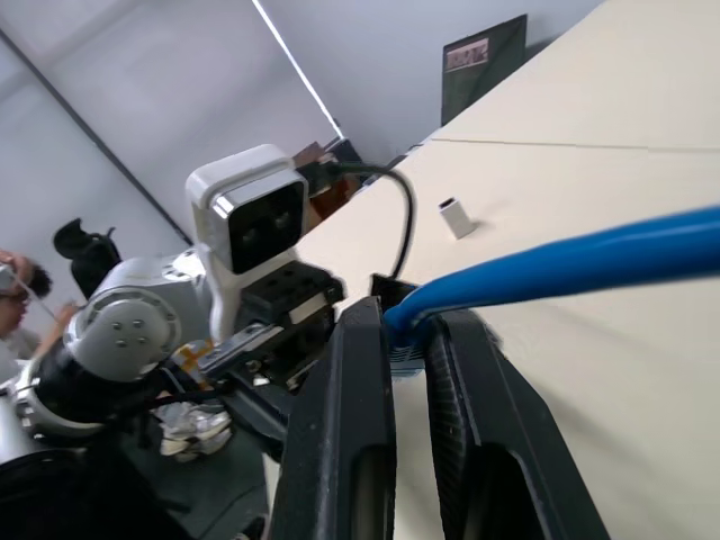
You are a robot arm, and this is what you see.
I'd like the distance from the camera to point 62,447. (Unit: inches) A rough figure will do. 11 inches
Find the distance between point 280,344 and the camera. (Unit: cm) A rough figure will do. 19 centimeters
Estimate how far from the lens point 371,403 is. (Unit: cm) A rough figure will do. 6 centimeters
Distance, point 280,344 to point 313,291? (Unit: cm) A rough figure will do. 3 centimeters
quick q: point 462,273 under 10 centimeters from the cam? yes
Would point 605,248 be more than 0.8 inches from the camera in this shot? yes
